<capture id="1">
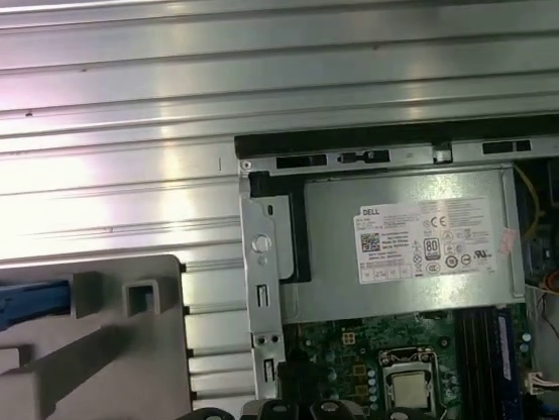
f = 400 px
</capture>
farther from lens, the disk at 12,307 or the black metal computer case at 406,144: disk
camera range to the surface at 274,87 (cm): 38.8
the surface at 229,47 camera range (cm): 39.0
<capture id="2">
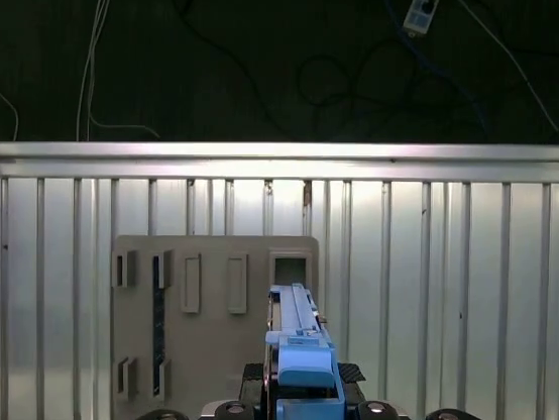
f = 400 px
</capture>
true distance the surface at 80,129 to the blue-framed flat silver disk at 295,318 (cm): 128.6
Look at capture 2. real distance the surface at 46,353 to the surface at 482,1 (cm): 143.9
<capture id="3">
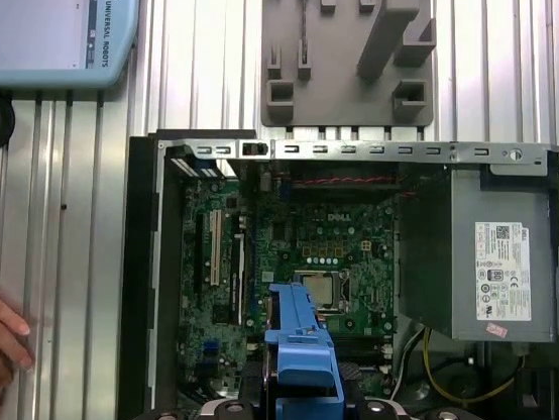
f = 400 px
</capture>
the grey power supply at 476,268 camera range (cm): 31.7
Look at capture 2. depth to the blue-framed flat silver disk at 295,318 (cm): 18.9
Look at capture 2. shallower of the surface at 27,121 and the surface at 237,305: surface at 237,305
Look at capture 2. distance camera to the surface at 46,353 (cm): 40.8
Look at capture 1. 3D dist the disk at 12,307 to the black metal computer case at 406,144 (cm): 26.0
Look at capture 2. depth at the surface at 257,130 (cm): 124.4
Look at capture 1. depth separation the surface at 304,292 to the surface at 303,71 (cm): 17.3
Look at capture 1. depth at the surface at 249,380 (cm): 36.3
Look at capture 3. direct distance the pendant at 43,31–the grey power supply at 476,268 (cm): 53.8
